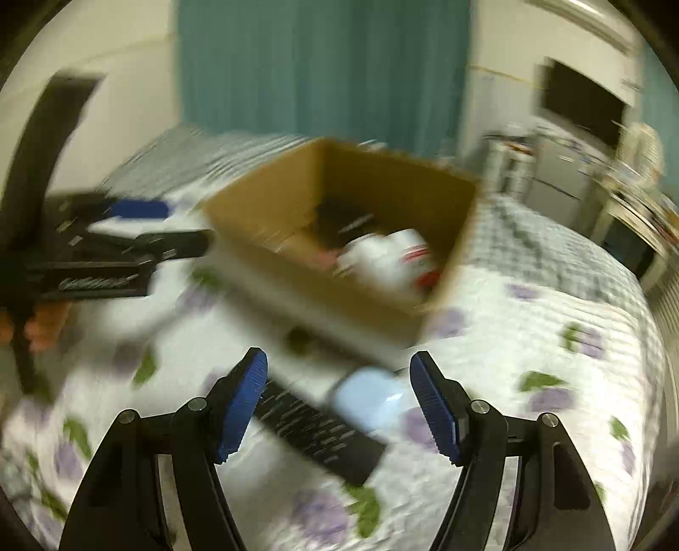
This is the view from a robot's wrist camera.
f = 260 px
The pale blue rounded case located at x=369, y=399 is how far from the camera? 0.187 metres
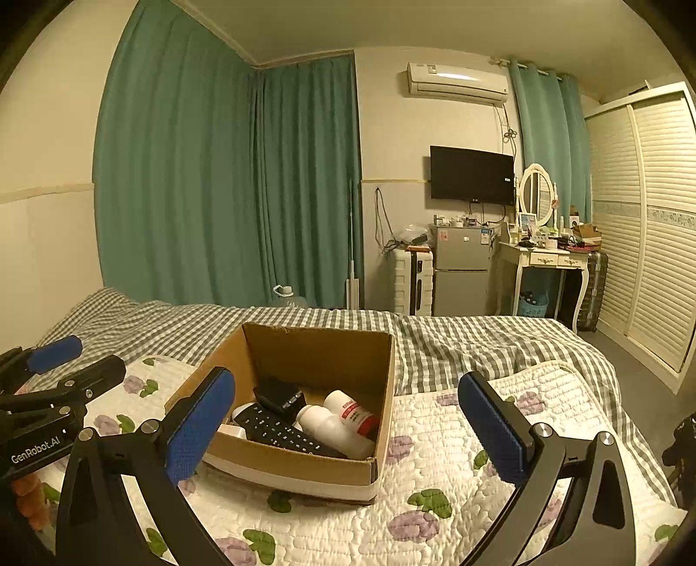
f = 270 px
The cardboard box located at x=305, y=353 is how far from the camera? 0.373 metres
